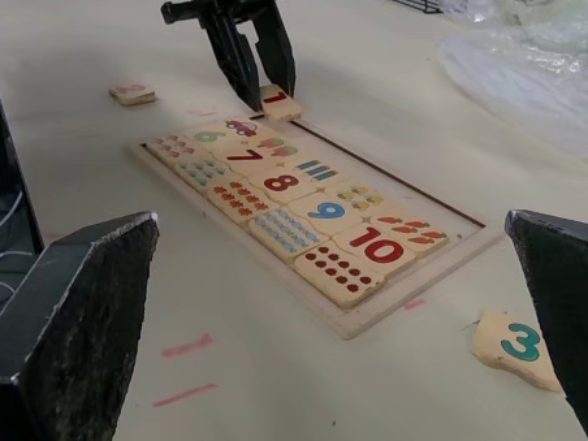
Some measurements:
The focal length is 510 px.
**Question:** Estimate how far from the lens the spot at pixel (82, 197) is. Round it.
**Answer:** I'd estimate 28cm.

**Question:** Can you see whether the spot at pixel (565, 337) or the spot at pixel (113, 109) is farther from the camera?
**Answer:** It's the spot at pixel (113, 109).

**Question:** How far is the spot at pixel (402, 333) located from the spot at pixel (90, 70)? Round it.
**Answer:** Estimated: 37cm.

